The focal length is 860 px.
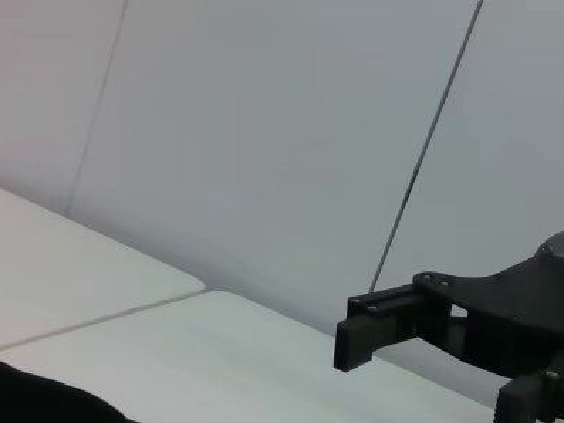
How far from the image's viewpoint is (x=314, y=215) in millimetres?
918

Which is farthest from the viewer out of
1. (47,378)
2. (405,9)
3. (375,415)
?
(405,9)

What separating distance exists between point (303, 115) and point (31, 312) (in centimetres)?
36.4

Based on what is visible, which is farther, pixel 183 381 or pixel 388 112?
pixel 388 112

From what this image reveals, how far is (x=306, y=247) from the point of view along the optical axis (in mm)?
924

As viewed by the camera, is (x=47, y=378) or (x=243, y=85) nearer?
(x=47, y=378)

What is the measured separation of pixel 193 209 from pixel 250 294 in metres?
0.115

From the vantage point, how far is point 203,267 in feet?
3.172

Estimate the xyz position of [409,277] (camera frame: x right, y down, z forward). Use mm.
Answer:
(132, 68, 890)

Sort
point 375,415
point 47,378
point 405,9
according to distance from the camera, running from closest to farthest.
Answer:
point 47,378 < point 375,415 < point 405,9

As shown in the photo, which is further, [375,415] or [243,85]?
[243,85]

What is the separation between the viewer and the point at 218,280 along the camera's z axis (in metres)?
0.962

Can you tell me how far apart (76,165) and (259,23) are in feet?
0.899

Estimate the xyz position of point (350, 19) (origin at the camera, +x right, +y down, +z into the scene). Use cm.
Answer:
(6.9, -19.5, 89.0)

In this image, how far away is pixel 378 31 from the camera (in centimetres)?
88.2

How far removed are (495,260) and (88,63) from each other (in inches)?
19.70

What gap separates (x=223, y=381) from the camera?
2.240ft

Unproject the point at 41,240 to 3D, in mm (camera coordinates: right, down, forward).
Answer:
(-247, 30, 894)

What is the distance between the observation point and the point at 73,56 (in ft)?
3.281

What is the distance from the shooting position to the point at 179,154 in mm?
966

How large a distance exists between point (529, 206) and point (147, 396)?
43.4 cm

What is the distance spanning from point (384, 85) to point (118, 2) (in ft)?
1.037

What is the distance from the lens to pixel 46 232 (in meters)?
0.929
